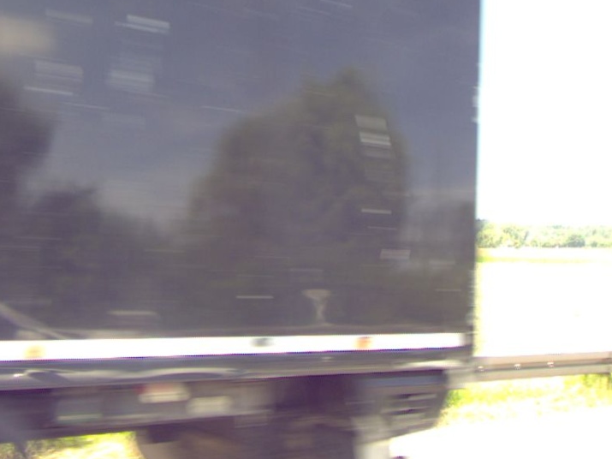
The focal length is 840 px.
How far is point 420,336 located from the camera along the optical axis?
350cm

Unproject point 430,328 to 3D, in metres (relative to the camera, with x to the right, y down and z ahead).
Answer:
(0.50, 0.40, 3.55)

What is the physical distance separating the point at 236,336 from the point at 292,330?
10.1 inches

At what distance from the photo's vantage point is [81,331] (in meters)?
2.51

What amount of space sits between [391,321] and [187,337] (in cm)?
84

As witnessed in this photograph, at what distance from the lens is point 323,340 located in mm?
3153

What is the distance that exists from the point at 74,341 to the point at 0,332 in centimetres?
23

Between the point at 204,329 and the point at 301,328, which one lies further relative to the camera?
the point at 301,328

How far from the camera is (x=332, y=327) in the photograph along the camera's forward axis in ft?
10.4

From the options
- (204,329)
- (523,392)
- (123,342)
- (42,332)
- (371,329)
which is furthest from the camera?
(523,392)

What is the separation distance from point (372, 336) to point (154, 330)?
983 millimetres

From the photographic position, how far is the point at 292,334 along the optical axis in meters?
3.07

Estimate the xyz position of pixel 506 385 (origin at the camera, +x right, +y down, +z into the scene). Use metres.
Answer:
(1.04, 0.80, 4.57)

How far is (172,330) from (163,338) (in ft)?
0.15

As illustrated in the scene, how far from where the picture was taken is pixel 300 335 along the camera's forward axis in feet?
10.1

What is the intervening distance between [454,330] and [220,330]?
119 centimetres

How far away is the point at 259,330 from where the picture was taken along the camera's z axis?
298 cm

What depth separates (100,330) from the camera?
8.49 feet

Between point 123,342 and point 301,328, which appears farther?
point 301,328

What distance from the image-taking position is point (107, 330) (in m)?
2.60

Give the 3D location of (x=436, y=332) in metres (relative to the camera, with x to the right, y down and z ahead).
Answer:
(0.53, 0.42, 3.58)

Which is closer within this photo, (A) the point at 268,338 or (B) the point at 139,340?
(B) the point at 139,340

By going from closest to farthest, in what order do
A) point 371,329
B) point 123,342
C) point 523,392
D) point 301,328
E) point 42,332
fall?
point 42,332 → point 123,342 → point 301,328 → point 371,329 → point 523,392
